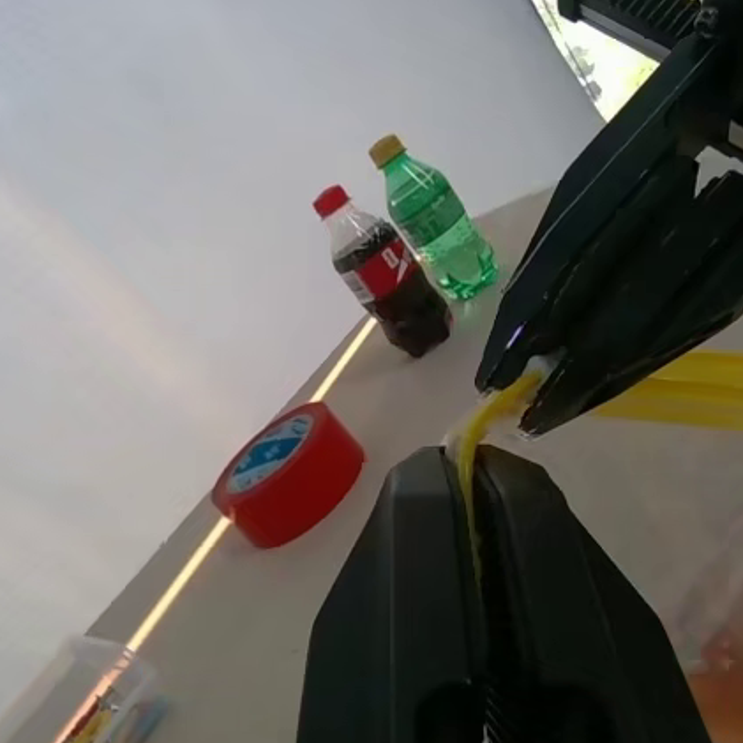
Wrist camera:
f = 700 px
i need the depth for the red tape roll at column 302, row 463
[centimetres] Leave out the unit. 52
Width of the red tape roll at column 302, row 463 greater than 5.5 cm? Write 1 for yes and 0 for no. 1
